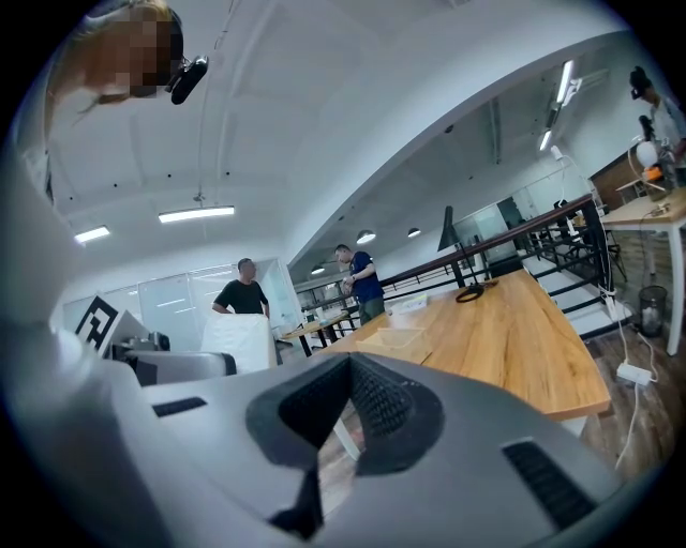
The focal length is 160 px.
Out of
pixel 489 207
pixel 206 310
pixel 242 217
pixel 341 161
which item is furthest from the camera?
pixel 489 207

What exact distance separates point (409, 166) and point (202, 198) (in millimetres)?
4523

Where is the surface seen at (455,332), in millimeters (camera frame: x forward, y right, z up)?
(480, 377, -205)

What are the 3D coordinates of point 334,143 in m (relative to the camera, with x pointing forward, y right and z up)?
(2.015, -0.159, 1.904)

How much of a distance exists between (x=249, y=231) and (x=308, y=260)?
9.520ft

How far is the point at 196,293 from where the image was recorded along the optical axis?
102.02 inches

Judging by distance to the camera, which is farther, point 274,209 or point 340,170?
point 274,209

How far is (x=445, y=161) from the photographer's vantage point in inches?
143.03

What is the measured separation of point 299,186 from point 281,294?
2491 mm

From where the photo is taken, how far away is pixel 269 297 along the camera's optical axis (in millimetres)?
3943

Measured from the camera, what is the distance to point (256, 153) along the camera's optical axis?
226.6 cm

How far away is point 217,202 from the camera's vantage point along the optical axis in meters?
2.75

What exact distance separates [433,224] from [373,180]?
19.361 ft

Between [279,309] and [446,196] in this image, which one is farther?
[446,196]

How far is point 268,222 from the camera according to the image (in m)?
3.94

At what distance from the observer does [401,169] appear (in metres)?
3.66

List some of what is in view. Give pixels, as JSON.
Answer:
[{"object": "distance", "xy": [393, 346]}]

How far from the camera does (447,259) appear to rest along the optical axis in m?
1.35
